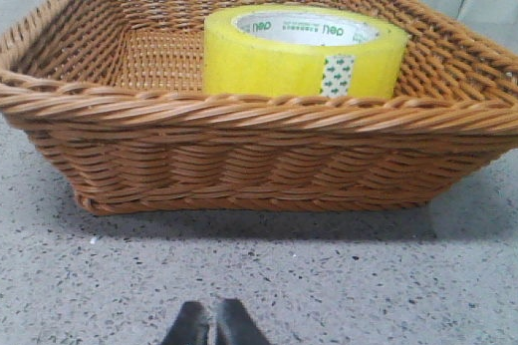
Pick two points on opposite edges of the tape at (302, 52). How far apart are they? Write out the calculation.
Real size ~ 10.4 cm
Edges: (204, 49), (403, 52)
Size in the image = sqrt((403 - 204)**2 + (52 - 49)**2) = 199 px
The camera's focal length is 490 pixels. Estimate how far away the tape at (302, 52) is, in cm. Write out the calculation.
Depth = focal length * real size / size in the image = 490 * 10.4 / 199 = 25.6 cm
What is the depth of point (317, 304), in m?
0.190
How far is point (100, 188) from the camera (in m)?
0.212
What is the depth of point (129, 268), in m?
0.203
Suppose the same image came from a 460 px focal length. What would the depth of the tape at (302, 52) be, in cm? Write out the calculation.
Depth = focal length * real size / size in the image = 460 * 10.4 / 199 = 24.0 cm
